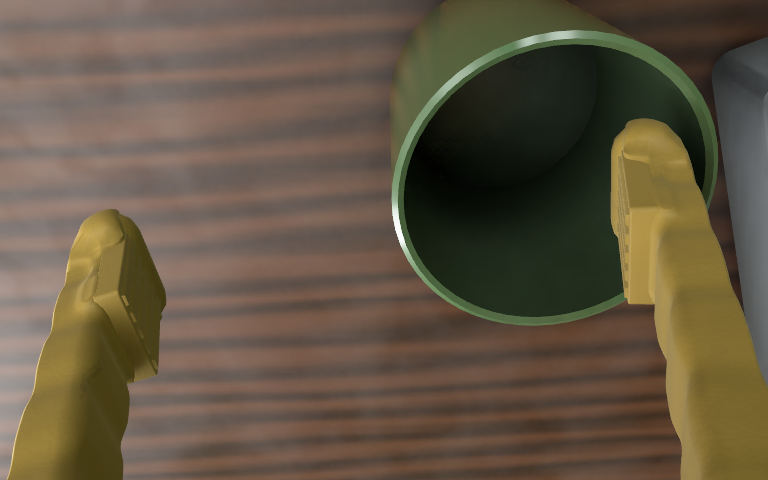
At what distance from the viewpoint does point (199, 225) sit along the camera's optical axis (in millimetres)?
265

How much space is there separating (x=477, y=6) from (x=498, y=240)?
75mm

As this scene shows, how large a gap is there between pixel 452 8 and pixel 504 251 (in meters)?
0.080

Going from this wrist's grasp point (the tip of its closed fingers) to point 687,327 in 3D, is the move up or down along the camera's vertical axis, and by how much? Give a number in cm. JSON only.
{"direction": "down", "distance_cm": 2.0}

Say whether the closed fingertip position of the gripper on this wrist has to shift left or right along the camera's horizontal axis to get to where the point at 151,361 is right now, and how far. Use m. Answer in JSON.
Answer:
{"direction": "left", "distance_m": 0.053}

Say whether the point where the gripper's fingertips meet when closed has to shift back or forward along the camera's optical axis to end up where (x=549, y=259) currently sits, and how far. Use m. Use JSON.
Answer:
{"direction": "forward", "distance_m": 0.028}

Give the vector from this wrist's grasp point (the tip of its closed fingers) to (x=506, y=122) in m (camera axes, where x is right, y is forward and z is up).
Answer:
(0.048, 0.063, 0.037)

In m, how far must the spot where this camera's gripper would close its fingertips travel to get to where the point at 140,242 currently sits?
0.063

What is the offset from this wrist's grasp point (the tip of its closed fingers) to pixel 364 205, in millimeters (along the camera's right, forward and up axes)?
(-6, 85, 8)

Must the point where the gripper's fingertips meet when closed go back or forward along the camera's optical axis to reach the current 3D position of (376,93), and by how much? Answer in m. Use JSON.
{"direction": "forward", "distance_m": 0.062}

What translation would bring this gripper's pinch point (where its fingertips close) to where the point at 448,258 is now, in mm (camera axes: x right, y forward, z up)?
(22, 17, -12)

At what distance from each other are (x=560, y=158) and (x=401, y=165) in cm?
11.0

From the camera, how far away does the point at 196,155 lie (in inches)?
9.84

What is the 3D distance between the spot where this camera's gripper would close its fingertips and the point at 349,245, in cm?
9.6

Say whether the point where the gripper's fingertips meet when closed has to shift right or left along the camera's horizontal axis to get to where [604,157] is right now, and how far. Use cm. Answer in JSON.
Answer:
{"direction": "right", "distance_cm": 7.8}

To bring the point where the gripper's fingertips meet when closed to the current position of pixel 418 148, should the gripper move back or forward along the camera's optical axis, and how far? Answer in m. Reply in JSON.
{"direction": "forward", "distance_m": 0.067}

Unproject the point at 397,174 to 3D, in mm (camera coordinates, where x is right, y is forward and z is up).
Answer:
(3, 159, 16)

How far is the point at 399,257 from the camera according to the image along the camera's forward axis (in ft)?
0.901

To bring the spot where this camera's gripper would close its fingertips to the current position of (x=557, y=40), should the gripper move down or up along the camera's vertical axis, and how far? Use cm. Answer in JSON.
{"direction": "up", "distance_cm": 3.8}

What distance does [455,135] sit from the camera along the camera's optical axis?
0.241 m
